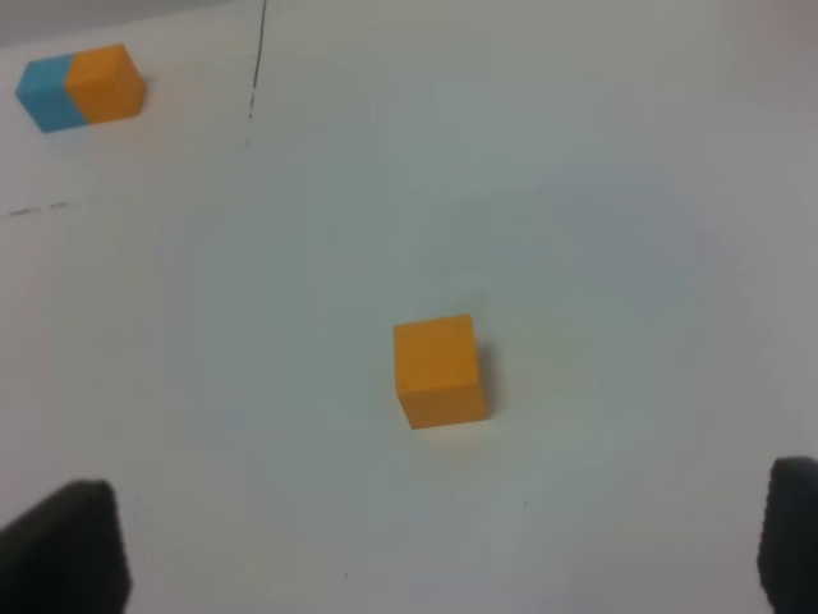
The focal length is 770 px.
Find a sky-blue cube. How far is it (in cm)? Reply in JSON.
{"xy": [44, 95], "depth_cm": 49.5}
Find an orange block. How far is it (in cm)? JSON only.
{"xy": [439, 386], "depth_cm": 31.9}
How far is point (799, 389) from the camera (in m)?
0.331
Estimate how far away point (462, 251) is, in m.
0.405
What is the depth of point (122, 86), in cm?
50.2
